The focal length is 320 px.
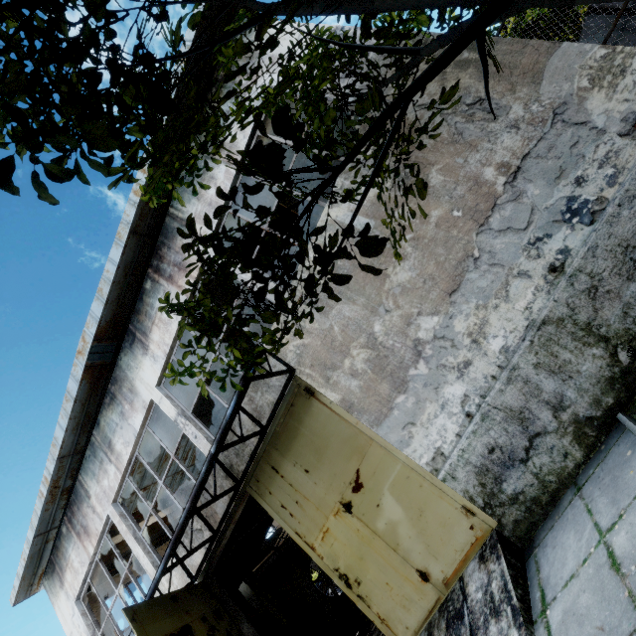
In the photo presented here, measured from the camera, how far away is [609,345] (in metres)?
4.10

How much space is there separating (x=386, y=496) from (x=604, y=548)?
2.99 m

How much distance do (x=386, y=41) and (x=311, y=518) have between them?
767 centimetres

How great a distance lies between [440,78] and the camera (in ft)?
17.1

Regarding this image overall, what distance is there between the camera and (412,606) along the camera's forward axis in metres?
5.15

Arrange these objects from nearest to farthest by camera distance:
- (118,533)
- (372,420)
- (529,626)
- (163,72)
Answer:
(163,72) → (529,626) → (372,420) → (118,533)

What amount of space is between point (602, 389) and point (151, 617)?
25.8 feet

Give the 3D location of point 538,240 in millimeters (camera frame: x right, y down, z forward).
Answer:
(3115, -1090, 4500)

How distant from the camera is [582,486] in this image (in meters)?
3.96

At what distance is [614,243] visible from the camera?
4105 mm

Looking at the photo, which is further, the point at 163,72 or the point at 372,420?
the point at 372,420

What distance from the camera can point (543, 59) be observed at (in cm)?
454

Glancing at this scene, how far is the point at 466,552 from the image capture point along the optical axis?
15.7 feet

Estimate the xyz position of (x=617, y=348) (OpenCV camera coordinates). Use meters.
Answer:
(3.82, 0.39, 4.06)

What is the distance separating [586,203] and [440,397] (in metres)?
3.35

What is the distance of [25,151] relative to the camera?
2.91 metres

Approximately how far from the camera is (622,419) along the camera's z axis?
3.65 m

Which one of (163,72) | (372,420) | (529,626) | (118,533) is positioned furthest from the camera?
(118,533)

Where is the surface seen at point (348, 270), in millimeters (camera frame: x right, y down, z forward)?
(563, -876, 5902)

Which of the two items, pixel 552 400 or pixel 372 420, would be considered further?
pixel 372 420

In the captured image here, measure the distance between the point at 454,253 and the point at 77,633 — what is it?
1555 centimetres

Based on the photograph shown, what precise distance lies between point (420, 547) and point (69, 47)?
6854 mm

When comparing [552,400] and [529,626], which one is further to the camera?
[552,400]
